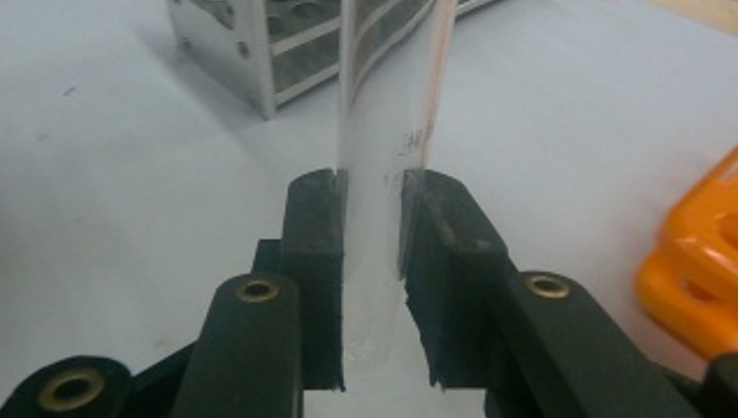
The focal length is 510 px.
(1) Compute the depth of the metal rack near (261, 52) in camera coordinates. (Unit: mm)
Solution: Close to 243mm.
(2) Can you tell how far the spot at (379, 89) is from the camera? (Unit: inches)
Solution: Depth: 2.9in.
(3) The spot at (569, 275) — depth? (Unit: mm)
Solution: Depth: 214mm.
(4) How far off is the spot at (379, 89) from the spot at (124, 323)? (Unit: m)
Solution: About 0.161m, straight-line.
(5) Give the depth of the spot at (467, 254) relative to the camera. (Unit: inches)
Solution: I'd say 3.1in.
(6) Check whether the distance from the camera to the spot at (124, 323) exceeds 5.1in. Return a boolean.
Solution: true
